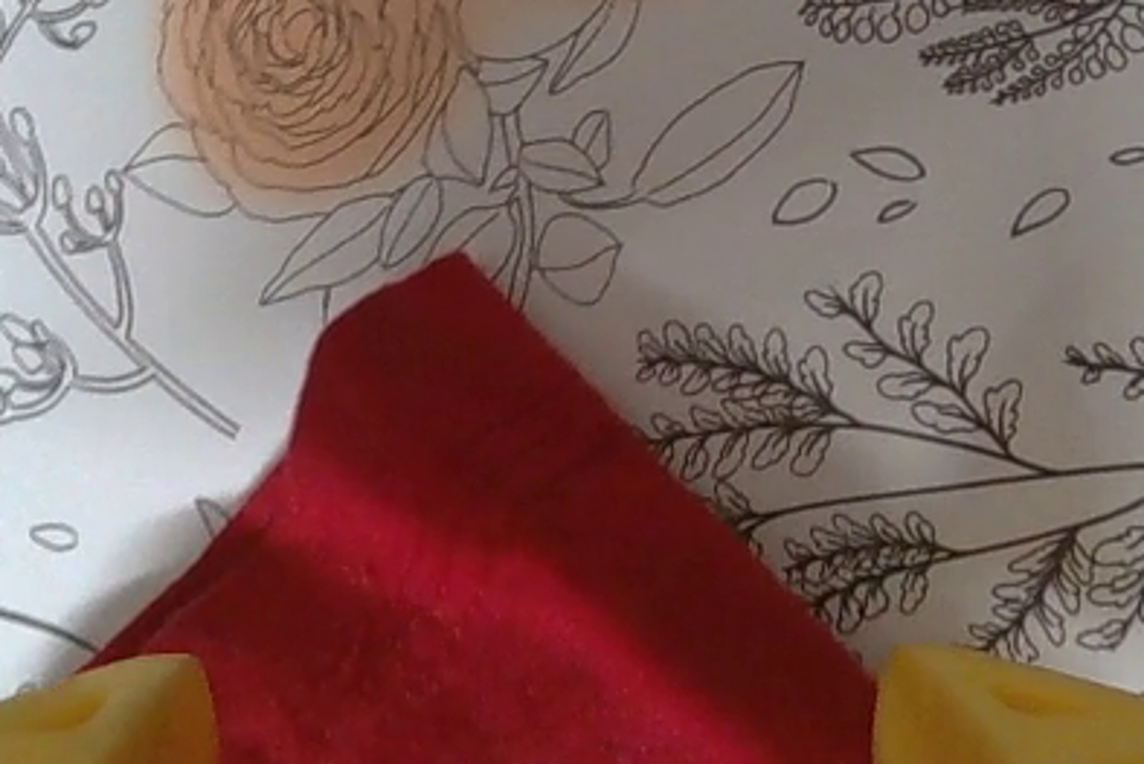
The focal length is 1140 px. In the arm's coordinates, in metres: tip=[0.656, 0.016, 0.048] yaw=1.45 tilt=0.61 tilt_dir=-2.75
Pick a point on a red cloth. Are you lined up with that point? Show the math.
Red cloth: pixel (538, 727)
Where the gripper would land, going straight down: (604, 647)
Error right in the image ≈ -0.008 m
Error up in the image ≈ -0.008 m
Image right, in the arm's axes = (cos(yaw), sin(yaw)) = (cos(1.45), sin(1.45)) = (0.121, 0.993)
Image up, in the arm's axes = (-sin(yaw), cos(yaw)) = (-0.993, 0.121)
Move = error right × image right + error up × image up = -0.008 × (0.121, 0.993) + (-0.008) × (-0.993, 0.121) = (0.007, -0.009) m
Goal = tip + move = (0.656, 0.016) + (0.007, -0.009) = (0.663, 0.007) m
Distance to move = √(0.007² + (-0.009)²) = 0.011 m
Lined up (within 0.02 m)? 0.011 < 0.02, so yes
